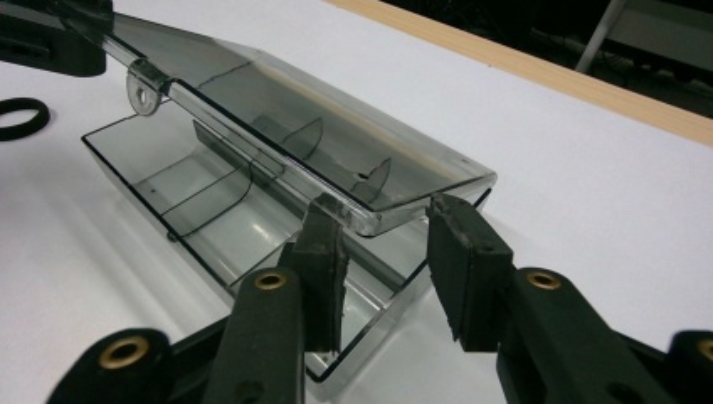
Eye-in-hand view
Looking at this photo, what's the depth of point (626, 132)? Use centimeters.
29.2 centimeters.
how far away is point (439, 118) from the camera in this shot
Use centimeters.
29.4 centimeters.
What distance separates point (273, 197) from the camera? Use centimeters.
22.8 centimeters.
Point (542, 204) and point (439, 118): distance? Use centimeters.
10.4 centimeters.
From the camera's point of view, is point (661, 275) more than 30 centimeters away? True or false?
False.
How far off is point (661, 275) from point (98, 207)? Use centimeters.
33.0 centimeters.
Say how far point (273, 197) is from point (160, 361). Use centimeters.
17.7 centimeters.
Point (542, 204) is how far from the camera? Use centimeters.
23.7 centimeters.
